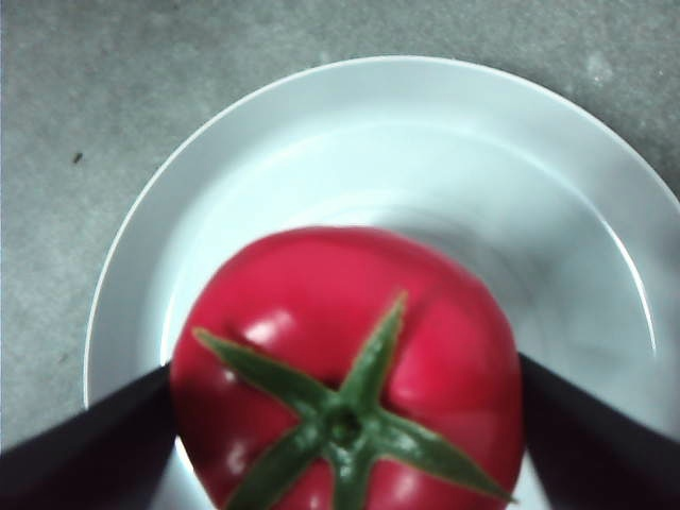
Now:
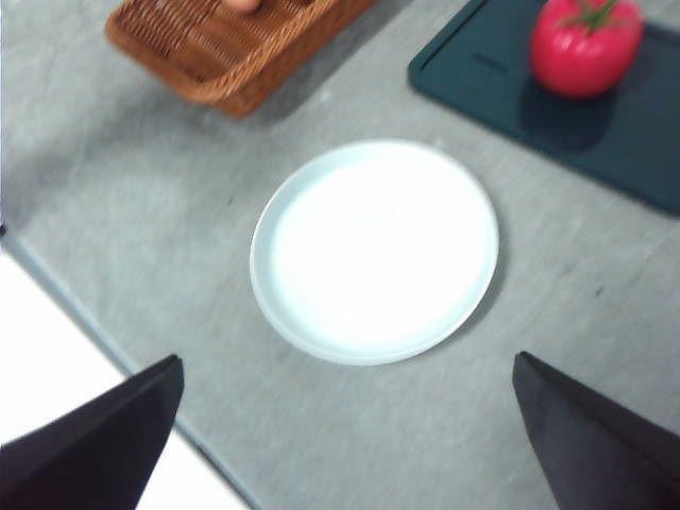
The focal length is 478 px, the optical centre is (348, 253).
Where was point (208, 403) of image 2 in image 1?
out of view
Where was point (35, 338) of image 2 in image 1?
out of view
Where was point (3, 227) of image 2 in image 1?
out of view
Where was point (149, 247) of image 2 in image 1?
out of view
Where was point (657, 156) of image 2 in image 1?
out of view
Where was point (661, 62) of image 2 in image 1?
out of view
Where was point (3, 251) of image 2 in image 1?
out of view
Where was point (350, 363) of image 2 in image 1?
out of view
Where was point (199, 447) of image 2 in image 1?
out of view
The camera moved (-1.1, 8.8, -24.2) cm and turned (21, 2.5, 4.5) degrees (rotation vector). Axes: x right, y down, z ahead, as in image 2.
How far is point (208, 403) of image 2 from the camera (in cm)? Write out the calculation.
Match in image 1: out of view, so can't triangulate
Depth ≈ 35.0 cm
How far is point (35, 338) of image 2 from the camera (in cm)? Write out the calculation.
Match in image 1: out of view, so can't triangulate
Depth ≈ 40.5 cm
